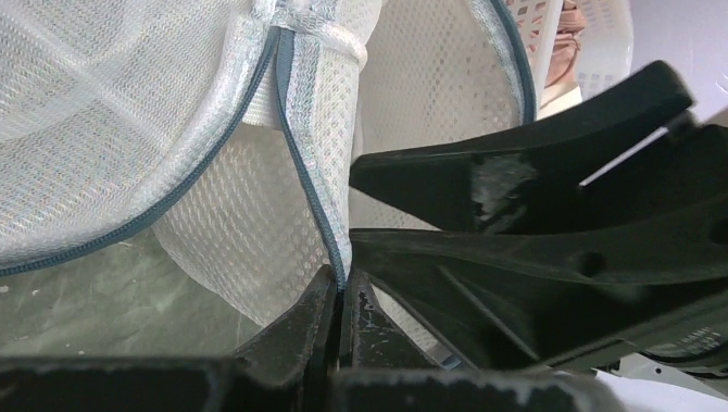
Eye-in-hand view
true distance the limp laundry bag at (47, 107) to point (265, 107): 0.073 m
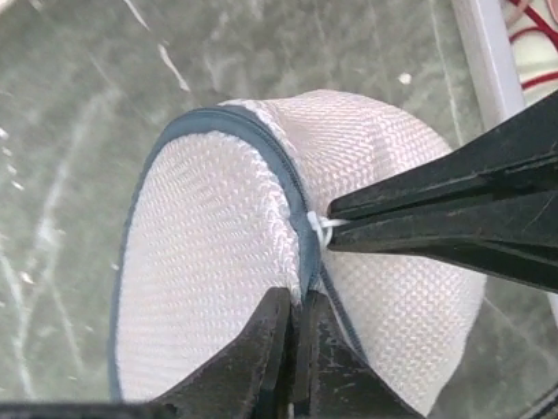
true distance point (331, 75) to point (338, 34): 0.026 m
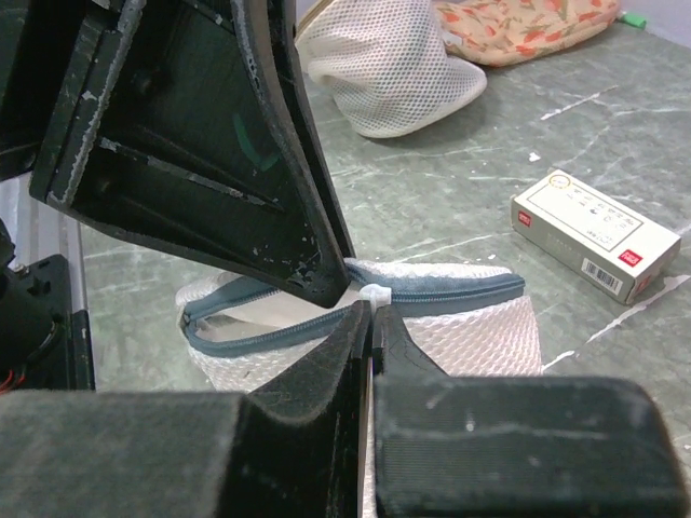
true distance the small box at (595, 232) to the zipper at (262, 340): 0.272 m
